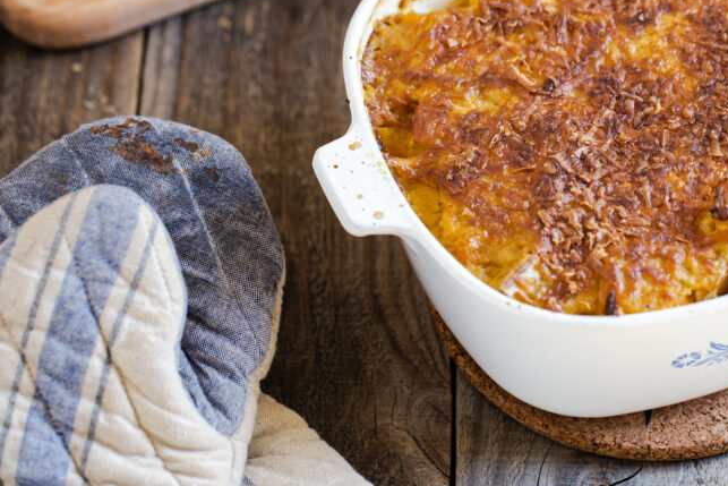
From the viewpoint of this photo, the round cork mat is 28 inches away.
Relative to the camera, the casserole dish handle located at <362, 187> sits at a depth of 26 inches.
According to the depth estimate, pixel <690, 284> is 25 inches from the camera.
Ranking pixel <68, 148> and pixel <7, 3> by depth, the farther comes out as pixel <7, 3>.
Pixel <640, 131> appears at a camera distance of 27 inches.
